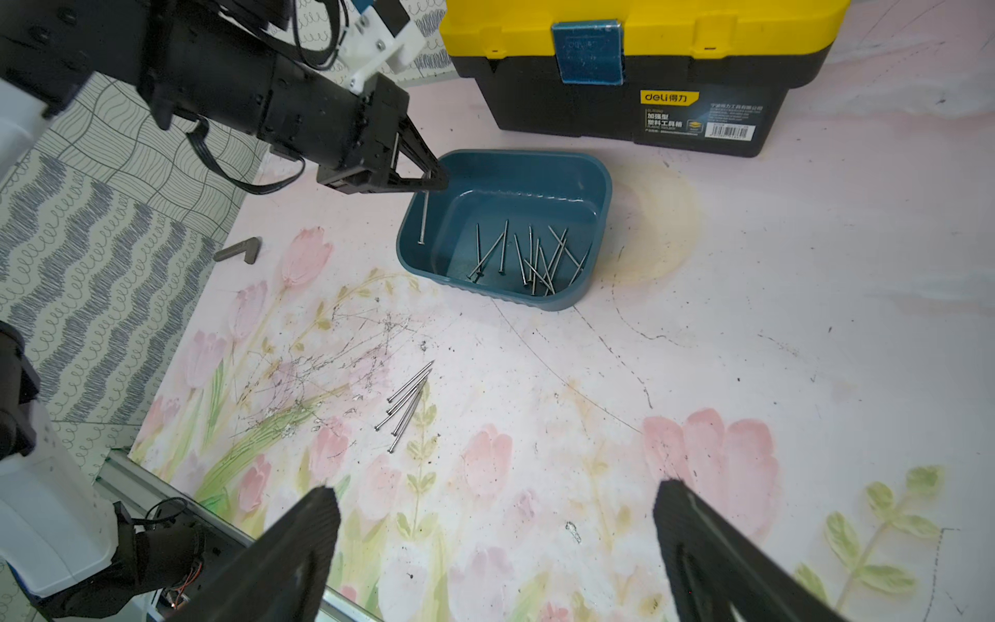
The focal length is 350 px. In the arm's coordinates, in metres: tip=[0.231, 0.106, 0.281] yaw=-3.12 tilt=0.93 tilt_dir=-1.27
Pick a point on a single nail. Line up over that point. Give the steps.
Single nail: pixel (424, 215)
Where the gripper would land: (593, 479)
Offset right in the picture ≈ -0.181 m
Offset up in the picture ≈ 0.293 m
Picture right, in the arm's axes = (cos(yaw), sin(yaw)) = (cos(-3.12), sin(-3.12)) = (-1.000, -0.022)
Picture up, in the arm's axes = (-sin(yaw), cos(yaw)) = (0.022, -1.000)
Move = offset right × picture right + offset up × picture up = -0.181 × (-1.000, -0.022) + 0.293 × (0.022, -1.000) = (0.187, -0.289) m
Goal = tip + move = (0.231, 0.106) + (0.187, -0.289) = (0.418, -0.183) m
Distance to move = √(0.187² + (-0.289)²) = 0.344 m
Lined up already (within 0.02 m)? 0.344 ≥ 0.02, so no
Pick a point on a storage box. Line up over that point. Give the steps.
Storage box: pixel (599, 185)
Where the gripper would land: (593, 479)
Offset right in the picture ≈ 0.041 m
Offset up in the picture ≈ 0.270 m
Picture right, in the arm's axes = (cos(yaw), sin(yaw)) = (cos(-3.12), sin(-3.12)) = (-1.000, -0.022)
Picture up, in the arm's axes = (-sin(yaw), cos(yaw)) = (0.022, -1.000)
Move = offset right × picture right + offset up × picture up = 0.041 × (-1.000, -0.022) + 0.270 × (0.022, -1.000) = (-0.035, -0.271) m
Goal = tip + move = (0.231, 0.106) + (-0.035, -0.271) = (0.196, -0.165) m
Distance to move = √((-0.035)² + (-0.271)²) = 0.273 m
Lined up already (within 0.02 m)? 0.273 ≥ 0.02, so no
